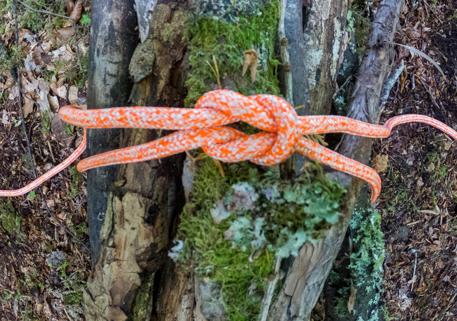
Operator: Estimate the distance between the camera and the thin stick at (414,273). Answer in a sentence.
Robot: I'd estimate 41.3 cm.
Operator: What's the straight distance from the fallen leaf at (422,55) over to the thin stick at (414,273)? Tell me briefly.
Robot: About 26.5 cm, straight-line.
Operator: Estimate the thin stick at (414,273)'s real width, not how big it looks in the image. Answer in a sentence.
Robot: That'd be about 0.3 cm.
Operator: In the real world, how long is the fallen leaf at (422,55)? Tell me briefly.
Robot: Estimated 6.5 cm.
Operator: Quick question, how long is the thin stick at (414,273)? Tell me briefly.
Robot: About 5.0 cm, I think.
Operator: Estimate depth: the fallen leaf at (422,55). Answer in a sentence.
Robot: It's about 32.7 cm away.
